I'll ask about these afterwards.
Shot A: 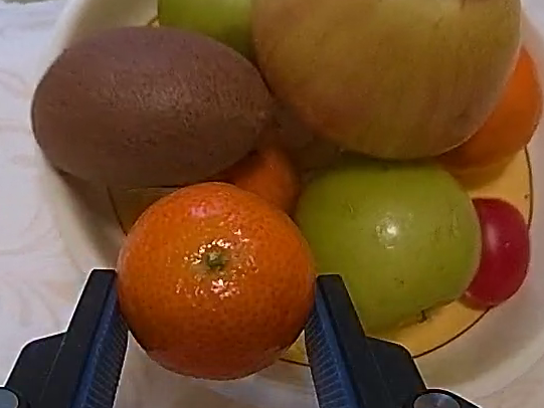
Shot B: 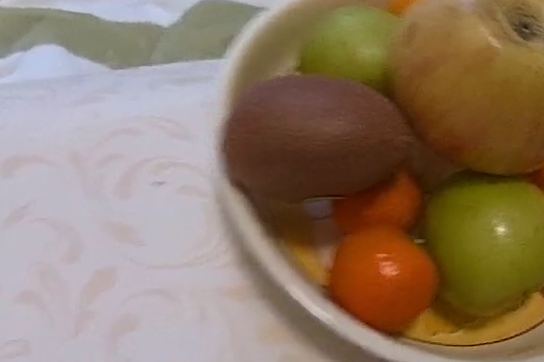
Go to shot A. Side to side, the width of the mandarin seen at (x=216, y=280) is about 4 cm.
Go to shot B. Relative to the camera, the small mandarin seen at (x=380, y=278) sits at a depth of 19 cm.
